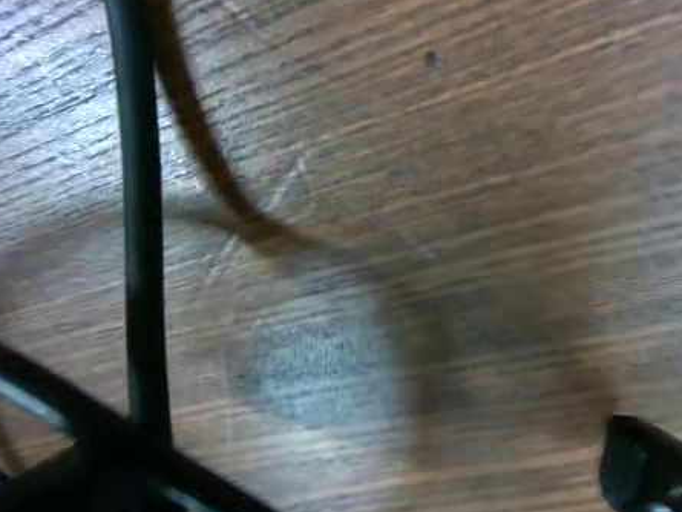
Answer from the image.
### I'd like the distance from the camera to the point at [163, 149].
approximately 0.092 meters

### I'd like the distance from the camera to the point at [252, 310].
approximately 0.104 meters

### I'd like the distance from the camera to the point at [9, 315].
approximately 0.118 meters

